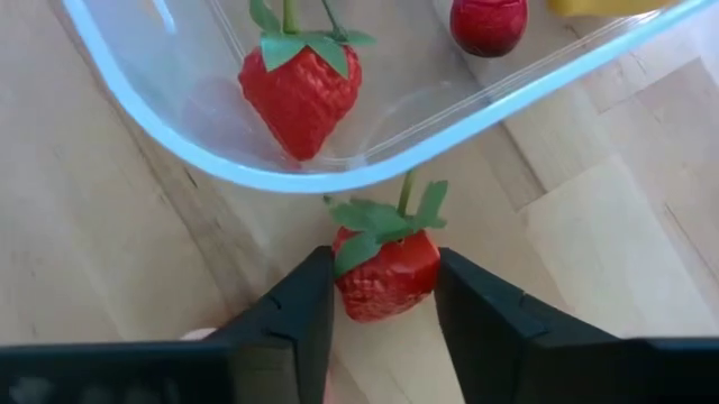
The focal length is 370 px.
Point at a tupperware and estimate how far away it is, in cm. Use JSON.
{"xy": [169, 45], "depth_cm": 11.9}
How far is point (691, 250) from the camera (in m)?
0.127
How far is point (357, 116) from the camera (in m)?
0.120
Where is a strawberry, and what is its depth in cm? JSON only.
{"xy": [300, 74], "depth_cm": 9.0}
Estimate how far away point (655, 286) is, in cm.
12.6
